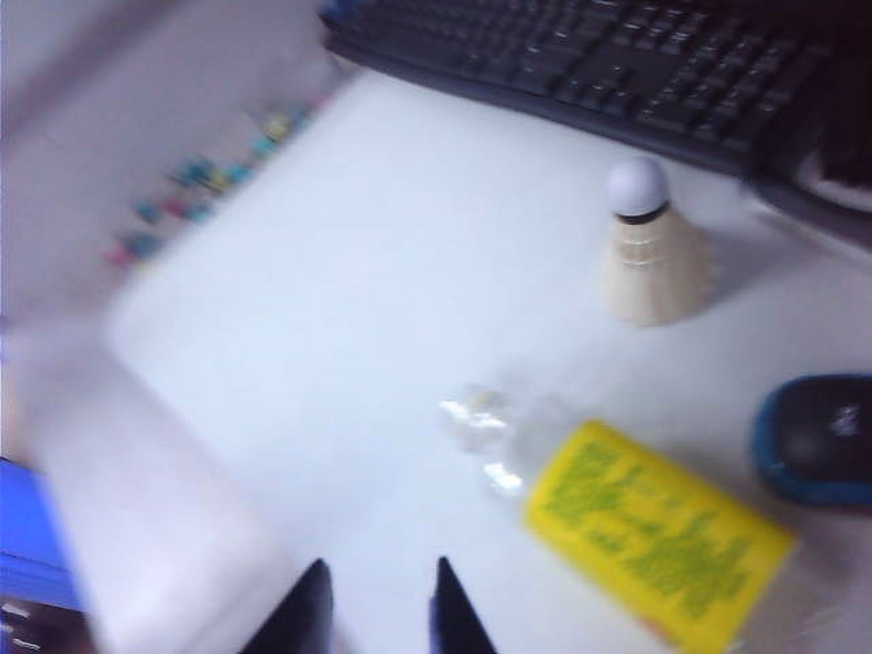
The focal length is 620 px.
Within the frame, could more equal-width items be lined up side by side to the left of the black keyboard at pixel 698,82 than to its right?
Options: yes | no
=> yes
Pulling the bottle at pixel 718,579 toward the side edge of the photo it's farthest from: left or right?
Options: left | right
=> left
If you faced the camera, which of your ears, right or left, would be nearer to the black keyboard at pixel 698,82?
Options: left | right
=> left
